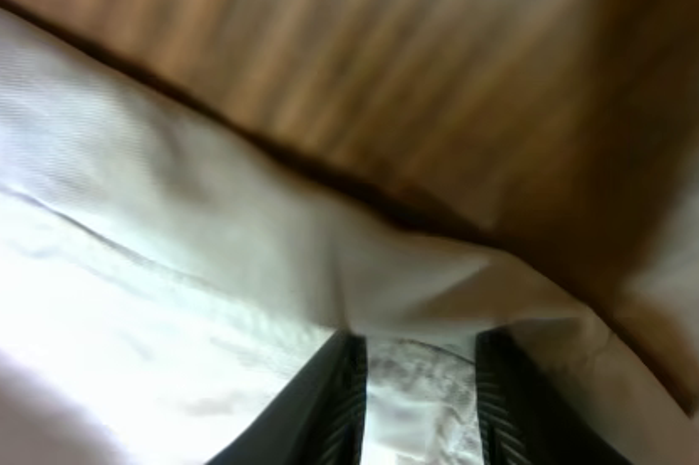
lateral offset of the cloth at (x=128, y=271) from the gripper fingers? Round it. That's 2 in to the left.
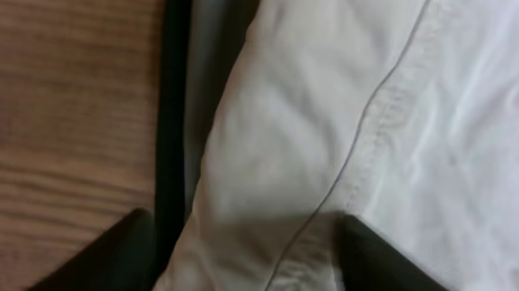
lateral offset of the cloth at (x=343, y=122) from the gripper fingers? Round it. That's 1 in to the right.
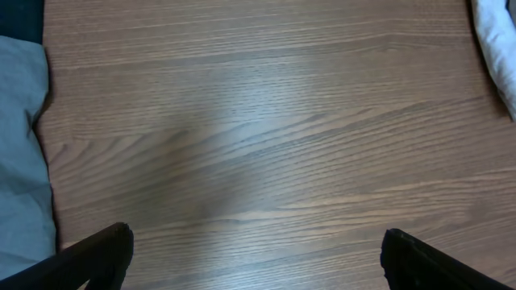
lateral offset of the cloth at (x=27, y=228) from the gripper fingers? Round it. That's 10 in to the left.
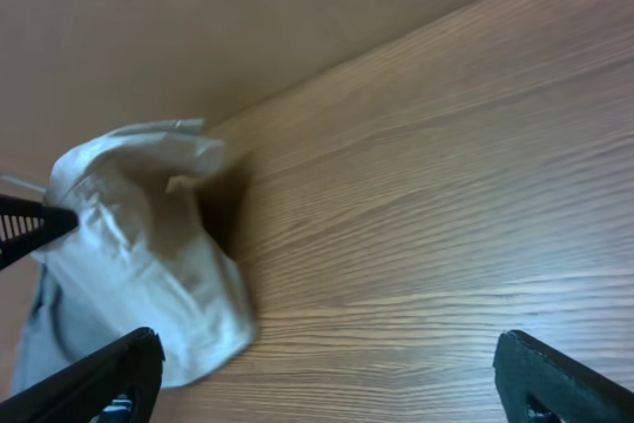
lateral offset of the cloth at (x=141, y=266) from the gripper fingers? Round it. That's 8 in to the left.
